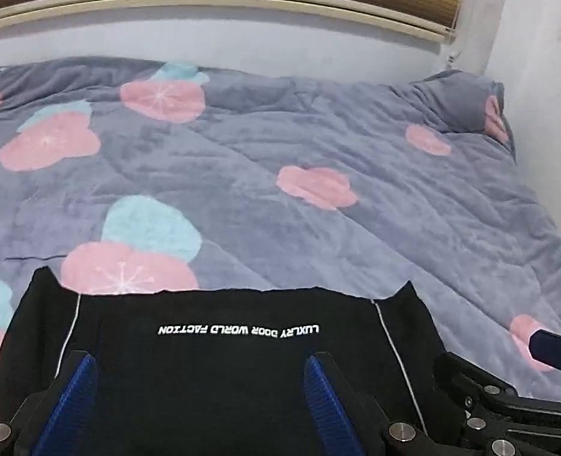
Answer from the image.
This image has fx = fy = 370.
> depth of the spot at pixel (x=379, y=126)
923 mm
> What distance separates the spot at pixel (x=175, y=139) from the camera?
767 mm
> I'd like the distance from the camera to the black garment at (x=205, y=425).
307 mm
